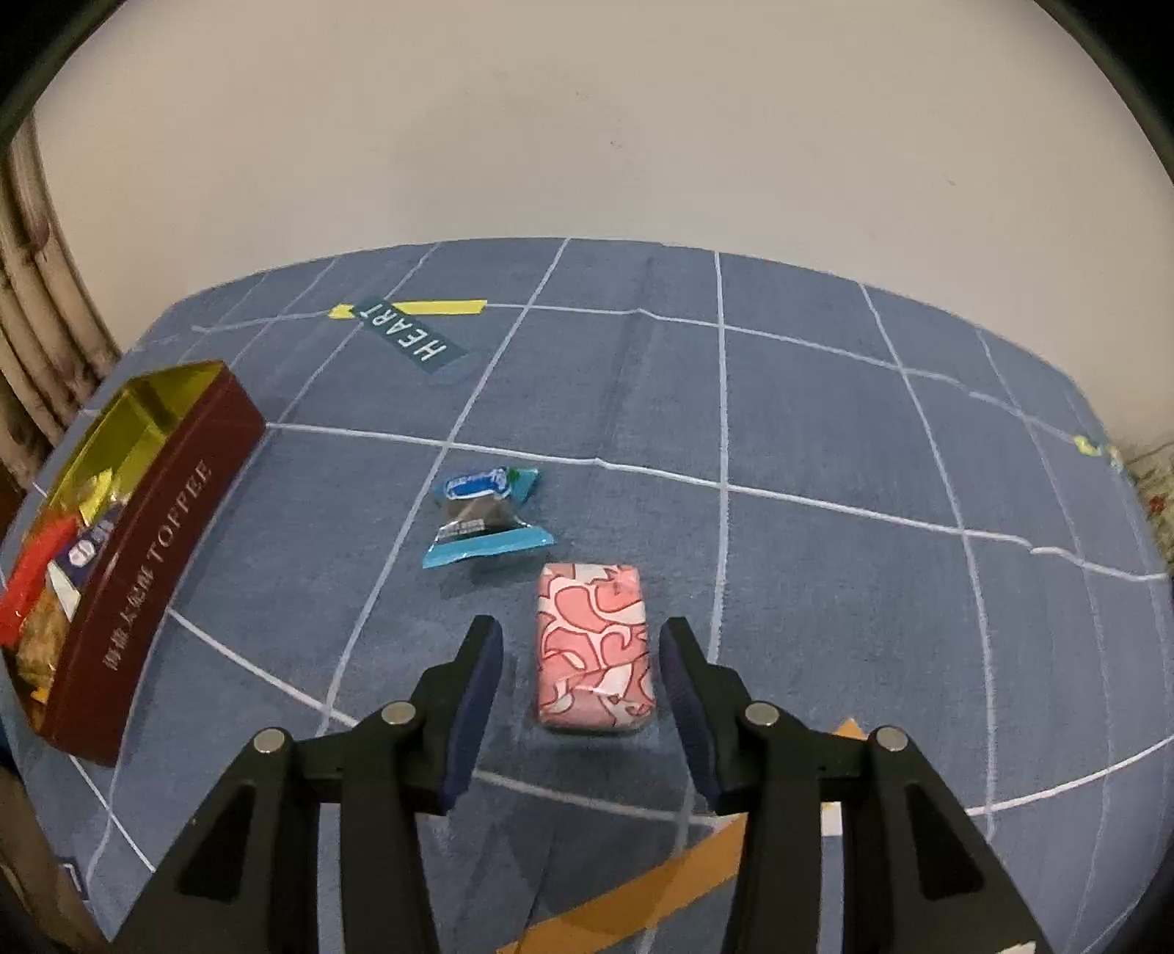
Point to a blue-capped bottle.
No blue-capped bottle in view, so I can't say.
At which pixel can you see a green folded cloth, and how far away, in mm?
This image doesn't seem to have a green folded cloth in it.
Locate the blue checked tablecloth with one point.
x=808, y=441
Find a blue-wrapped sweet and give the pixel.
x=485, y=518
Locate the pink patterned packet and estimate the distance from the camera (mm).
x=595, y=650, 120mm
